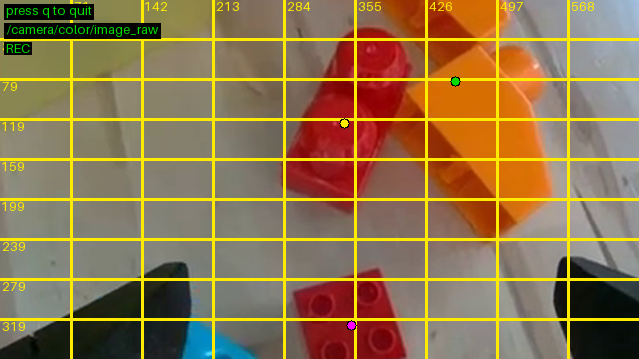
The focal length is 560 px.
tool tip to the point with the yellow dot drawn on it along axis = 93 millimetres.
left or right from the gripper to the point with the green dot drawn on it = Right.
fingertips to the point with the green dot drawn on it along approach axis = 115 millimetres.
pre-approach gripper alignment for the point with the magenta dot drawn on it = Left: 5 millimetres / down: 49 millimetres.
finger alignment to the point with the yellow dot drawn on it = Left: 7 millimetres / up: 12 millimetres.
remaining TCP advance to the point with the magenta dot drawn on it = 63 millimetres.
